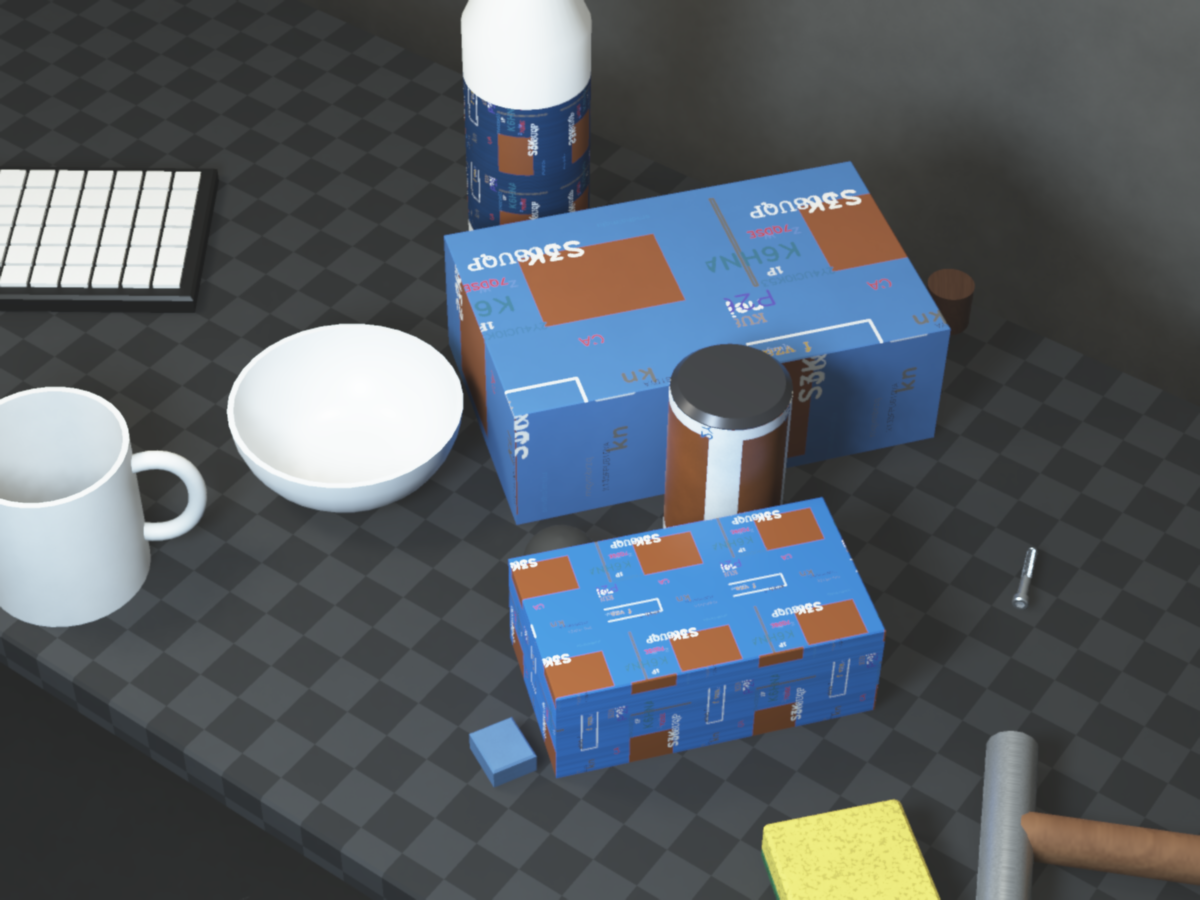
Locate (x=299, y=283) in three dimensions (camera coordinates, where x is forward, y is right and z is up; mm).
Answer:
(1509, -190, 105)

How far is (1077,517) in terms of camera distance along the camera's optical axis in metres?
1.373

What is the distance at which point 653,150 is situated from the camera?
192.3 cm

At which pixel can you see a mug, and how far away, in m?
[85, 530], 1.263 m

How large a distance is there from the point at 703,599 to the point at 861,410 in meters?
0.200

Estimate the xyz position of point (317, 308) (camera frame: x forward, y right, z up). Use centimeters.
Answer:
(149.2, -17.7, 8.9)

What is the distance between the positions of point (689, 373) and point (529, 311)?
0.127m

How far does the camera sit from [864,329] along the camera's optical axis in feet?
4.439

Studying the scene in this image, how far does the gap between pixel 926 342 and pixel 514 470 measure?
0.246 metres

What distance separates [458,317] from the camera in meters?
1.416

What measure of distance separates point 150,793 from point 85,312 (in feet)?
2.244

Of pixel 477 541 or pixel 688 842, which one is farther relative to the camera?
pixel 477 541

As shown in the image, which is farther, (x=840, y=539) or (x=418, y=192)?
(x=418, y=192)

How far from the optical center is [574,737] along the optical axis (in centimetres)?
121.7

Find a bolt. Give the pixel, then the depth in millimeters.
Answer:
(1025, 581), 1328 millimeters

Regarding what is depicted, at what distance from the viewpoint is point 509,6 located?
53.42 inches

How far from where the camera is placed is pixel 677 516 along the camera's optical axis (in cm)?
132.0

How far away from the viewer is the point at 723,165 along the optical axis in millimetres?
1885

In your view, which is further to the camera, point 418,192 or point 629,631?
point 418,192
